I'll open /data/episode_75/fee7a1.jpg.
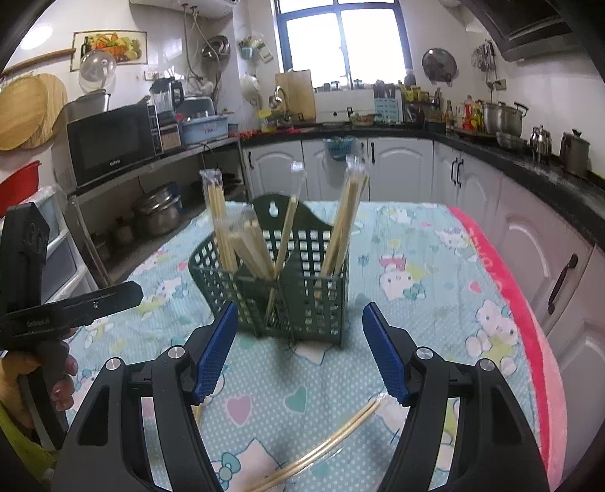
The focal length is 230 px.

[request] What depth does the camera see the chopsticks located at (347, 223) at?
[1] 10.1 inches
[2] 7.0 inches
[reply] 2
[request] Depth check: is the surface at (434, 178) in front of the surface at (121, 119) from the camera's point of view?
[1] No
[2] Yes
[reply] 1
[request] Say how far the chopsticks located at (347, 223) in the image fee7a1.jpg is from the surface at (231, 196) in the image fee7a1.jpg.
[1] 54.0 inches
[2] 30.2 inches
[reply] 1
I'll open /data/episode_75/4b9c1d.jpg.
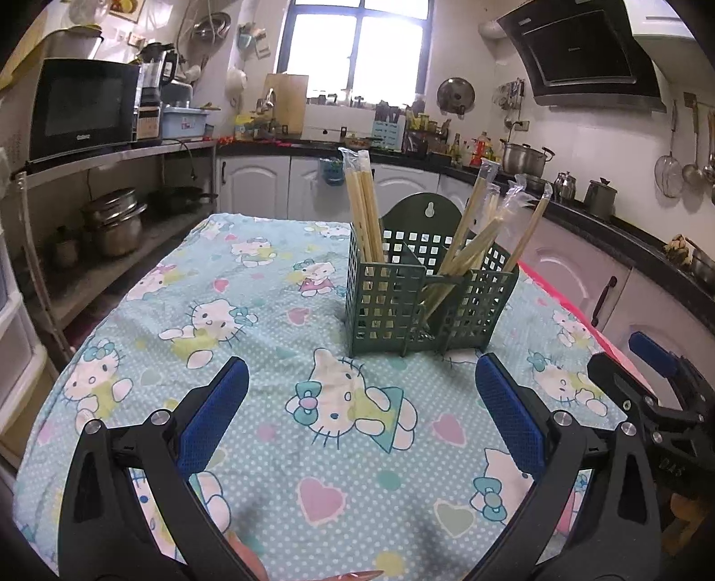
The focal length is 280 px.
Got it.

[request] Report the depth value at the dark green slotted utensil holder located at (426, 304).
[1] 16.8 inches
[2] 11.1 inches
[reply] 2
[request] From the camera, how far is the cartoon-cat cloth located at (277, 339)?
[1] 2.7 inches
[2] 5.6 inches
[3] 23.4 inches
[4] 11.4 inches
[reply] 4
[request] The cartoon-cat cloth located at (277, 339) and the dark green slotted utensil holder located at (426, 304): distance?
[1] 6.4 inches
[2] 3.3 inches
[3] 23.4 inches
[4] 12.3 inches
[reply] 1
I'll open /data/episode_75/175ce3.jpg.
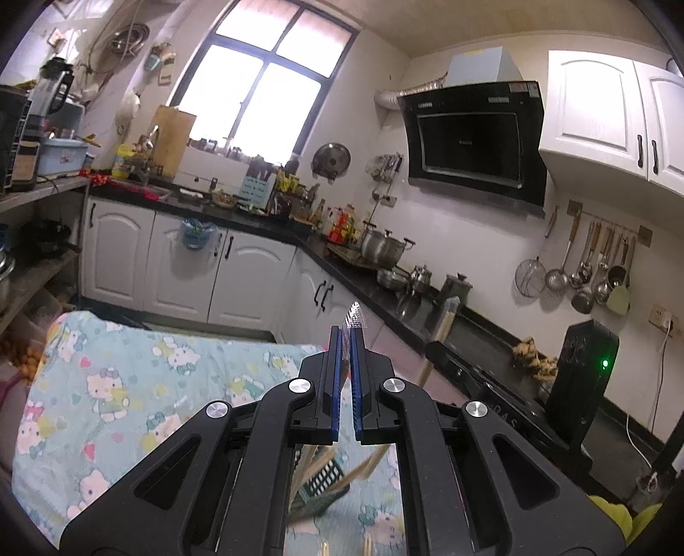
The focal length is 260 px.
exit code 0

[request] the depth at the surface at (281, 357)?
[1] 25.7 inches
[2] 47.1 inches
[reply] 1
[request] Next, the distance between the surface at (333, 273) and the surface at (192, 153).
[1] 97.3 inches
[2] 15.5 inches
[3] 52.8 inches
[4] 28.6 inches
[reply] 3
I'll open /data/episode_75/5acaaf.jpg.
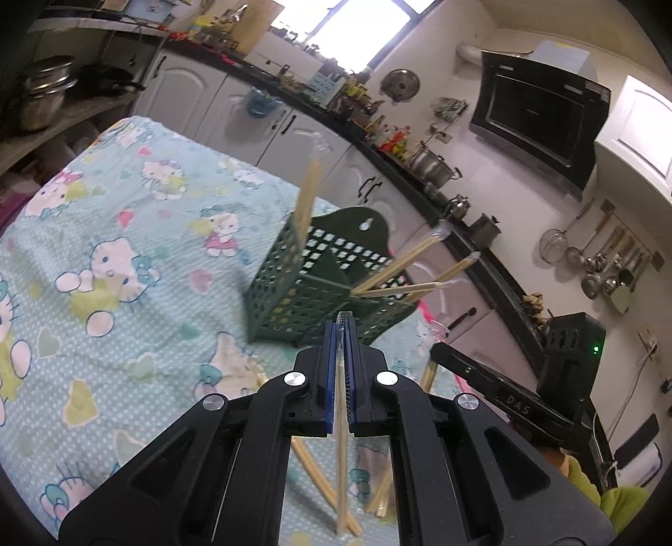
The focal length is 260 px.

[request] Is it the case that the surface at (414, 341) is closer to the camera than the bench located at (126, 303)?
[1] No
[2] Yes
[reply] 1
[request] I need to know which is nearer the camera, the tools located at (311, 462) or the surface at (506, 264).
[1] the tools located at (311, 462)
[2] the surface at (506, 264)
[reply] 1
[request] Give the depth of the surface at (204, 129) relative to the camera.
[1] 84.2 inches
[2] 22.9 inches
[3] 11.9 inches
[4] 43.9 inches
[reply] 4
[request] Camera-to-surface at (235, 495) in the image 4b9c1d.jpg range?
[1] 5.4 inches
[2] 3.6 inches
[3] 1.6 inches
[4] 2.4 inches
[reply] 1
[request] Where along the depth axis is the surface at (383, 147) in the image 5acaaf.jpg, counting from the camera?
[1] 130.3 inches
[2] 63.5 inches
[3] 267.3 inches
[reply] 2
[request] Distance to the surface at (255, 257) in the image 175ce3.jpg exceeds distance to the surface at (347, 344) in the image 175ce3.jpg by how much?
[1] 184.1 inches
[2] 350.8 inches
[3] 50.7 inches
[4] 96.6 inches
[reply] 3
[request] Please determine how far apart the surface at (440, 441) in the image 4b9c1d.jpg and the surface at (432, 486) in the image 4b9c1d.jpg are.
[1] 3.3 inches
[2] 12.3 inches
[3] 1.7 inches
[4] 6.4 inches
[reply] 3
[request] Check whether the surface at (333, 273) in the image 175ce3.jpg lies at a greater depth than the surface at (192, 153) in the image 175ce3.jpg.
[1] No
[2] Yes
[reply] 1
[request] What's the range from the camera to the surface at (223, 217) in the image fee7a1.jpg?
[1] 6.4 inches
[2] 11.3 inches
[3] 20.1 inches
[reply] 2
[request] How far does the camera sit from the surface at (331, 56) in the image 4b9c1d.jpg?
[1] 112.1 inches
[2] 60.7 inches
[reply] 2
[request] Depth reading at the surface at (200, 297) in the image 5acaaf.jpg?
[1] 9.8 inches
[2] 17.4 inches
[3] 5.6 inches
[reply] 1
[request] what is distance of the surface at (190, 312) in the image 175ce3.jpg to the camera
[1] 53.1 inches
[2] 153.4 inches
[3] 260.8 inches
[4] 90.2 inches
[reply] 1
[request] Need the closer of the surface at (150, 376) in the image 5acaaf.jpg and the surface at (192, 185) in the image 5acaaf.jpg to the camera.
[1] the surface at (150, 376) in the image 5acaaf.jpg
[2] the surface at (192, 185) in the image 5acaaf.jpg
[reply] 1
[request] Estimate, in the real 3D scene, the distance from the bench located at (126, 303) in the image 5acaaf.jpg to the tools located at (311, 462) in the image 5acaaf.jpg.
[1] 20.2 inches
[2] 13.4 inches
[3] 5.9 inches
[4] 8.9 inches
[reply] 4
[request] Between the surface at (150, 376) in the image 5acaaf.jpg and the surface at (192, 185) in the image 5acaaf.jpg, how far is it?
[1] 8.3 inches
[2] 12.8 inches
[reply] 2
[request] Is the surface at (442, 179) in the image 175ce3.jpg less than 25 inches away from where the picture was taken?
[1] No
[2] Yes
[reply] 1
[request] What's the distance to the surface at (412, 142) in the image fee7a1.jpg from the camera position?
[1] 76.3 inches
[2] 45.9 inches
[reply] 2
